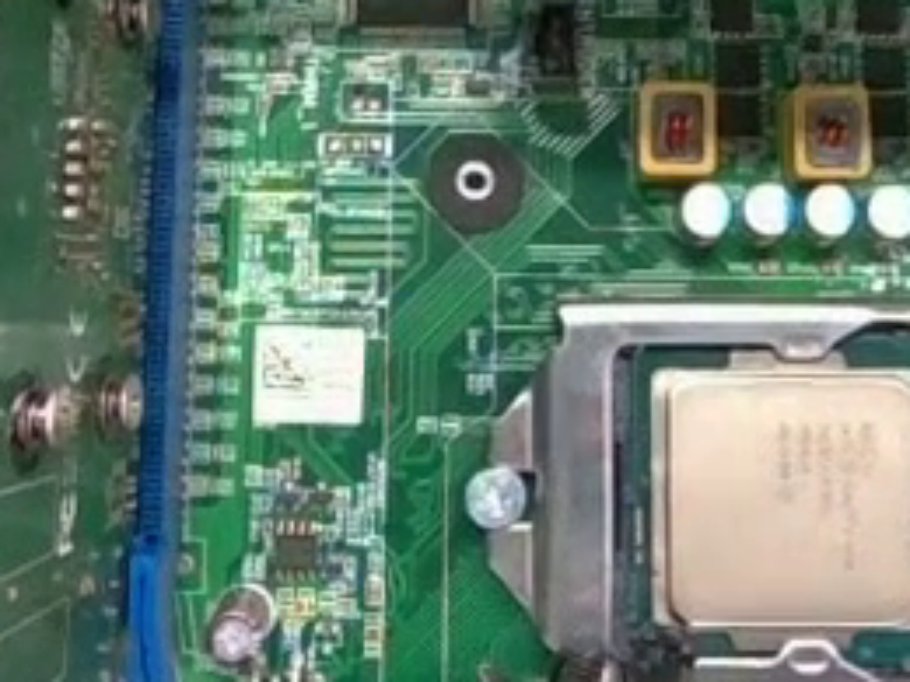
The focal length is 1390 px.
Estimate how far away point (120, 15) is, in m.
0.144
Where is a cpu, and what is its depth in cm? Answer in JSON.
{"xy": [789, 491], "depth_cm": 16.2}
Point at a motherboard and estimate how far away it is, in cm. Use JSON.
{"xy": [572, 232], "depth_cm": 17.1}
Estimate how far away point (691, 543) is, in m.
0.161
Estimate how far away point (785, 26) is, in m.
0.175
